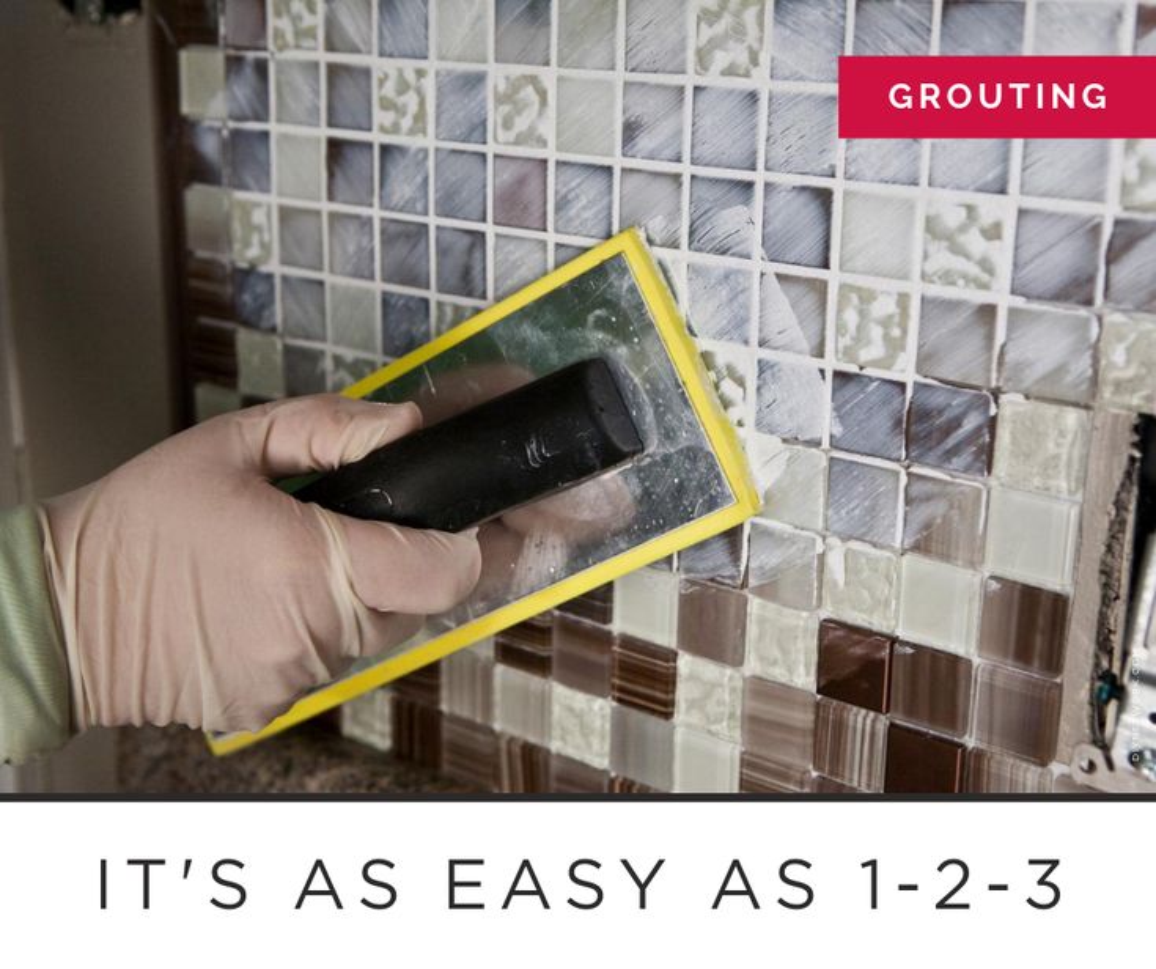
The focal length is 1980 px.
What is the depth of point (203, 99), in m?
0.72
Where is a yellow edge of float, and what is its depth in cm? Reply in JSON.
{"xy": [595, 573], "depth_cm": 66.7}
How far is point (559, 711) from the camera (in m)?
0.71
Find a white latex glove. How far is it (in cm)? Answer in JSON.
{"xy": [238, 571], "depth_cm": 64.9}
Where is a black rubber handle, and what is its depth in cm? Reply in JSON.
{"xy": [489, 455], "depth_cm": 63.3}
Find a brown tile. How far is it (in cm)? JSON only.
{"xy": [1024, 626], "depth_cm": 60.8}
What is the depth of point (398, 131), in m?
0.68
